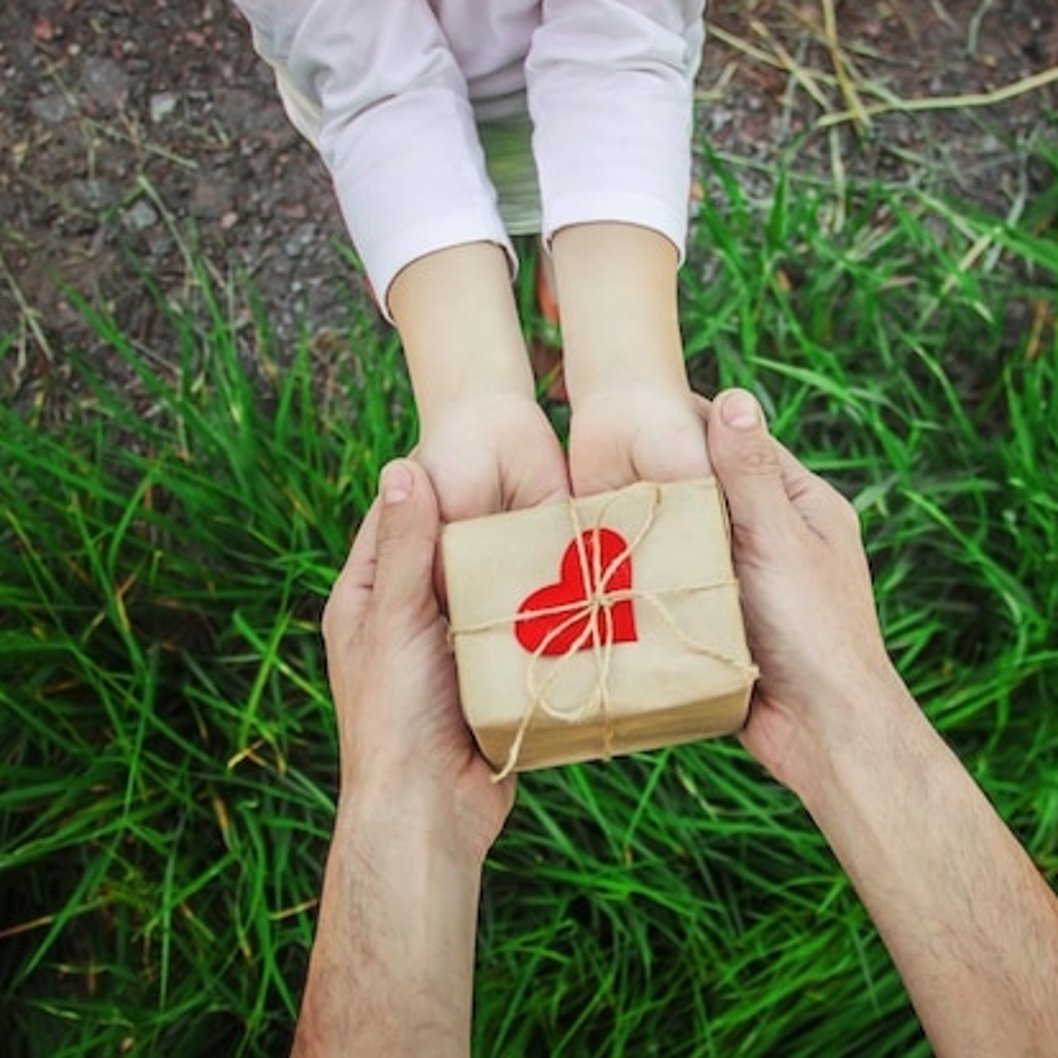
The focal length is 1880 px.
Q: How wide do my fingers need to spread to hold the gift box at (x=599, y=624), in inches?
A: Around 4.7 in.
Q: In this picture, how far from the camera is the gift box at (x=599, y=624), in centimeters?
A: Around 76.9 cm.
